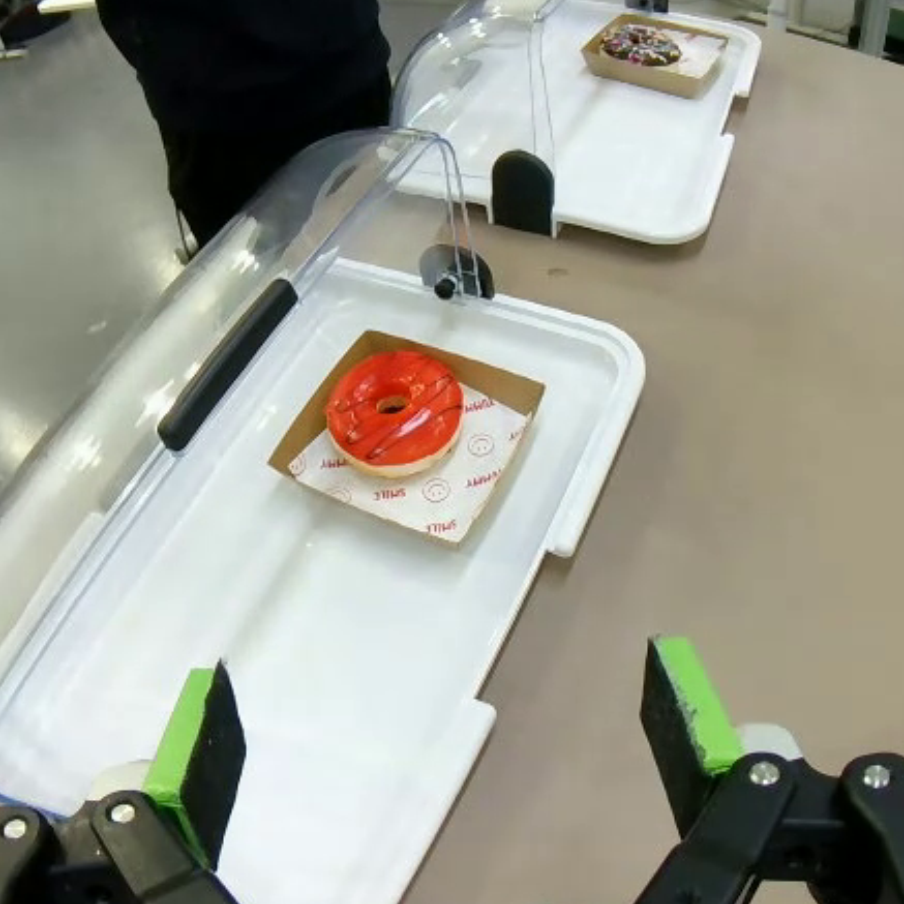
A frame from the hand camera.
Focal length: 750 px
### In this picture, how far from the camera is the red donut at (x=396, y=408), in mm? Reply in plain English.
The depth of the red donut at (x=396, y=408) is 493 millimetres.

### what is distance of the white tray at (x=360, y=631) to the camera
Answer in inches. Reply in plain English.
In camera coordinates, the white tray at (x=360, y=631) has a depth of 17.3 inches.

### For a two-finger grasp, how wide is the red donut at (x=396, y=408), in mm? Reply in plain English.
The red donut at (x=396, y=408) is roughly 87 millimetres across.

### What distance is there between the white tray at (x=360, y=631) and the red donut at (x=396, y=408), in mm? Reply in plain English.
Going straight from the white tray at (x=360, y=631) to the red donut at (x=396, y=408) covers 148 millimetres.

